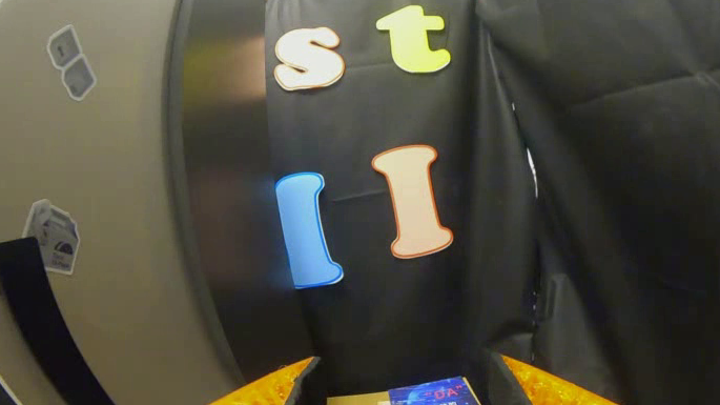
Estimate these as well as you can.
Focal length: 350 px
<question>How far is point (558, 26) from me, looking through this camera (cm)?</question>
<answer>Close to 53.4 cm.</answer>
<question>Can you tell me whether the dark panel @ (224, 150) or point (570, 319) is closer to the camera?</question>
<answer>It looks like the dark panel @ (224, 150) is nearer.</answer>
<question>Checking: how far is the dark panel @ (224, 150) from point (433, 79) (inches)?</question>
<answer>Straight line: 27.0 in.</answer>
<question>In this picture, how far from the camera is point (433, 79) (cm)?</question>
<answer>About 87.7 cm.</answer>
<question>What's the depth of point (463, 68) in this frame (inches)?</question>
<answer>That's 34.7 in.</answer>
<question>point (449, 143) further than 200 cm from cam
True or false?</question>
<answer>False</answer>
